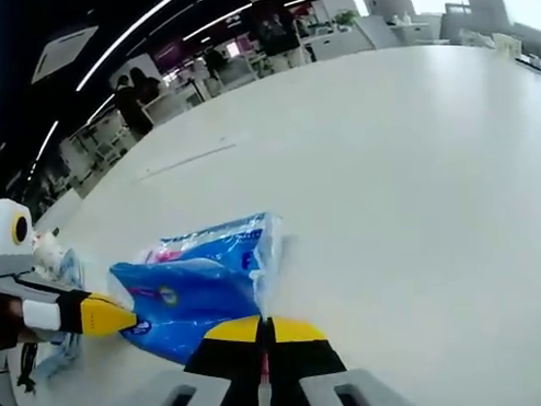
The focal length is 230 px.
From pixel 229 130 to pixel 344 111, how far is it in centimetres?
21.8

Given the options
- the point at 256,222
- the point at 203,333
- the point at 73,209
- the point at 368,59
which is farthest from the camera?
the point at 73,209

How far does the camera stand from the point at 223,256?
0.489 ft

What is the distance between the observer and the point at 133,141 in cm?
371.2

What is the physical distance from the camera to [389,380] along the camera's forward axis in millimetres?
71

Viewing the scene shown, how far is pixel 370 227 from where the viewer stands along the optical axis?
0.466 feet

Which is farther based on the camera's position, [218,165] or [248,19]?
[248,19]

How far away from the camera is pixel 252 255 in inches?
5.46

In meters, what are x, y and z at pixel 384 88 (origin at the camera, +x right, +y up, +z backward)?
(0.192, 0.194, -0.318)

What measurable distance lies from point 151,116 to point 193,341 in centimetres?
309.7

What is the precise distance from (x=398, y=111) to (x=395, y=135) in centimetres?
6.7

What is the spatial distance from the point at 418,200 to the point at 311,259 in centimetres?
8.8

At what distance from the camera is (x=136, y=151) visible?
79.1cm

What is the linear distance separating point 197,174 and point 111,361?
26.2 centimetres

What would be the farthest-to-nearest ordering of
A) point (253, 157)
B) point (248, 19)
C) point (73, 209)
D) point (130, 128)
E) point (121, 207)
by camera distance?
point (130, 128) > point (248, 19) > point (73, 209) > point (121, 207) > point (253, 157)

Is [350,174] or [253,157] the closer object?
[350,174]

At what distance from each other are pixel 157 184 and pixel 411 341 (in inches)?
15.90

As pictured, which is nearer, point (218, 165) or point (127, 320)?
point (127, 320)

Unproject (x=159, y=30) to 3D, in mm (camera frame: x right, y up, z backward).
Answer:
(-2487, 4053, -3741)

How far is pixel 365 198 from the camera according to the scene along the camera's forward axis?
0.163 metres

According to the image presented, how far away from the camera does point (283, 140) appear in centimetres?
29.0

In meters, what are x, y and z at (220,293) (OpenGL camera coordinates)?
(-0.029, -0.054, -0.127)

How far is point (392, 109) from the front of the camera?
0.252 meters
